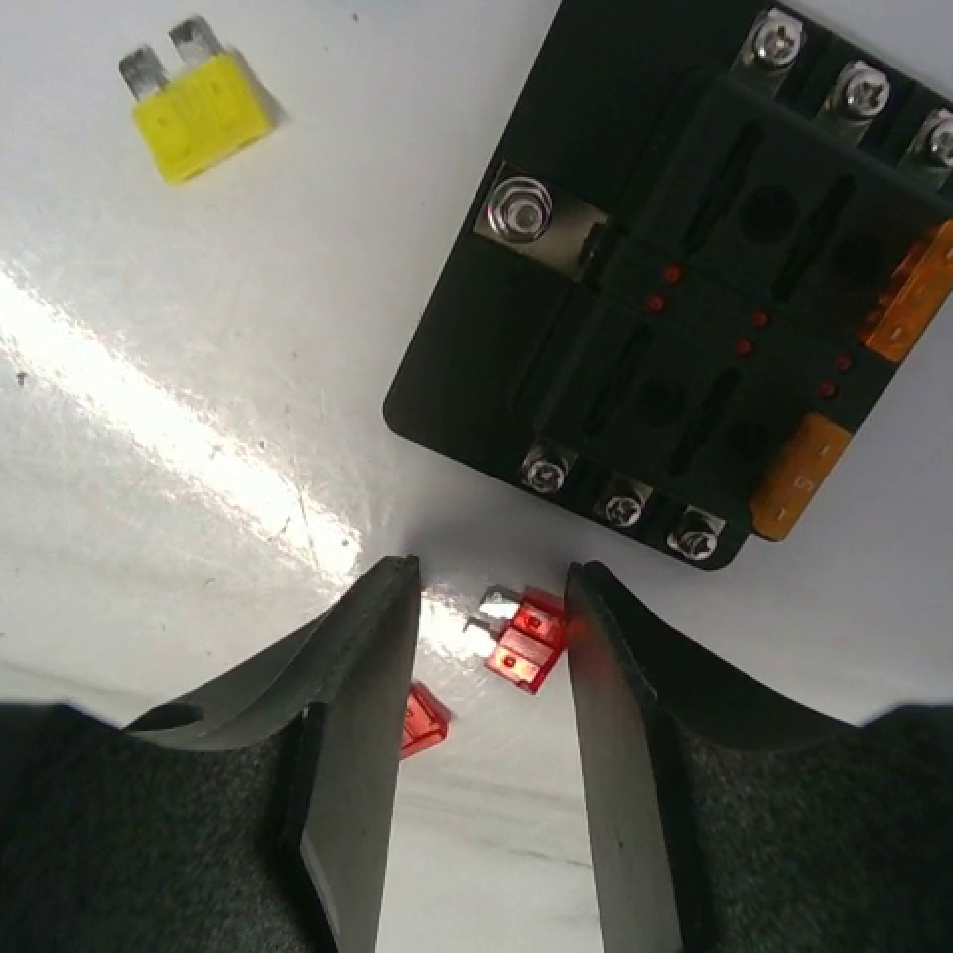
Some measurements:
In this image, is the yellow fuse at pixel (193,118) less than 2 inches from the tips of the fingers? Write 1 for yes and 0 for no. Answer: 0
Check: the red fuse at pixel (533,640) lies to the left of the end effector? Write 1 for yes and 0 for no. Answer: 0
